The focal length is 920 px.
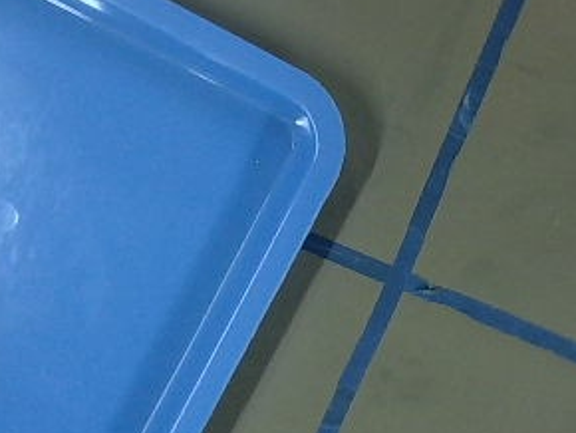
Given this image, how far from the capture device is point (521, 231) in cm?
45.6

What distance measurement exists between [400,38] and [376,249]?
105 millimetres

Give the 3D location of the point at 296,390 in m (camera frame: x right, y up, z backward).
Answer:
(0.005, -0.089, -0.472)

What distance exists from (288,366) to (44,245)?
13.7cm

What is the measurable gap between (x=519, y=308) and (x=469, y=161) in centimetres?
7.9

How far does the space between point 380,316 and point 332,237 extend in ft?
0.155

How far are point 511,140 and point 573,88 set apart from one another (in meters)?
0.039

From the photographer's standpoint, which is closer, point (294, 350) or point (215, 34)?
point (215, 34)

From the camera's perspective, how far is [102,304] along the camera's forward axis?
0.473 meters

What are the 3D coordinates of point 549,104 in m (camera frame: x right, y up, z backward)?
(0.129, 0.055, -0.449)

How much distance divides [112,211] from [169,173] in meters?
0.035

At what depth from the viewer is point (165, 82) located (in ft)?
1.505

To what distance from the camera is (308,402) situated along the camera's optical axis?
472 millimetres

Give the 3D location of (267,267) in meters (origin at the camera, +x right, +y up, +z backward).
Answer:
(-0.010, -0.024, -0.439)

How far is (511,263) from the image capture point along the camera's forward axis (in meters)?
0.458

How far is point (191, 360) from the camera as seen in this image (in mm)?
466

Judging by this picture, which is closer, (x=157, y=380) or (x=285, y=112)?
(x=285, y=112)

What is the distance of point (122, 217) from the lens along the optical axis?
468 mm

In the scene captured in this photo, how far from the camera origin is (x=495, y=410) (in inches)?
18.39

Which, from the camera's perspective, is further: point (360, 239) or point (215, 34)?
point (360, 239)

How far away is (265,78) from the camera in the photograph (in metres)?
0.424
